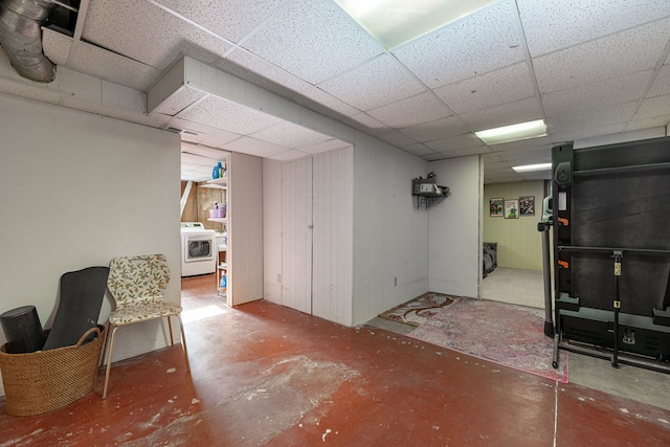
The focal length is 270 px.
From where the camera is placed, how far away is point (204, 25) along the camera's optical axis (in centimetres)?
156

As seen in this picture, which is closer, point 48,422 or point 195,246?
point 48,422

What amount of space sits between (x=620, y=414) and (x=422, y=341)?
1.47m

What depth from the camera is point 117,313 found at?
7.28 feet

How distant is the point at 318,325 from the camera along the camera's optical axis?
3424 millimetres

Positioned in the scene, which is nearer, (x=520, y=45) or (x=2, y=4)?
(x=2, y=4)

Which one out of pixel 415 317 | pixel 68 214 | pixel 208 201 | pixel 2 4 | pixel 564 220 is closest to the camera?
pixel 2 4

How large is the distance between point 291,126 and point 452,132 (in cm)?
206

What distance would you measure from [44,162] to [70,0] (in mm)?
1340

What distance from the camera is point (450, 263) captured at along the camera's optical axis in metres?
4.79

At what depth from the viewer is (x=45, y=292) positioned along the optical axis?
214 centimetres

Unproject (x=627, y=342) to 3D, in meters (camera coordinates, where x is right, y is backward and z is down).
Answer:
(2.68, -2.52, 1.09)

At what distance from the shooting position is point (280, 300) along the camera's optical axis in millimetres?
4238

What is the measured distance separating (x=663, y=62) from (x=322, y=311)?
3784 millimetres

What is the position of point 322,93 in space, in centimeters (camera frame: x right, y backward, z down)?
(-10, -237, -112)

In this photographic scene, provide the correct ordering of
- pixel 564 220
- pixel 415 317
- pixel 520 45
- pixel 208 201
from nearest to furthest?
pixel 520 45 → pixel 564 220 → pixel 415 317 → pixel 208 201

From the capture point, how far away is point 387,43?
5.66ft

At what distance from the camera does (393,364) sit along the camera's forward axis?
2.47 meters

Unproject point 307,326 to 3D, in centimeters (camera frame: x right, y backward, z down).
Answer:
(-34, -339, 127)

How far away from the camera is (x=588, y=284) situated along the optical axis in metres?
2.71

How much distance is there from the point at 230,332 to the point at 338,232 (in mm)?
1729

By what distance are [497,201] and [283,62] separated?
7.38 meters

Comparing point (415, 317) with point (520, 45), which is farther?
point (415, 317)
